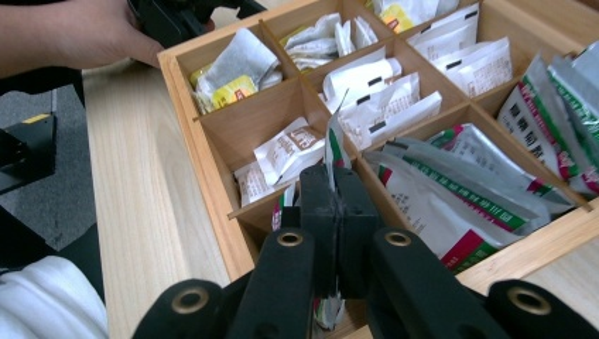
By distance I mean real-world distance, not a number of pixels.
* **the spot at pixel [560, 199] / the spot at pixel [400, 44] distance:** 12.6 cm
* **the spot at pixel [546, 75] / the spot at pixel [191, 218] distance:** 23.3 cm
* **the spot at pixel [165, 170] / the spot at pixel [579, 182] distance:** 26.7 cm
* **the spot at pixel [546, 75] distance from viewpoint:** 14.7 cm
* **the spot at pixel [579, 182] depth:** 13.5 cm
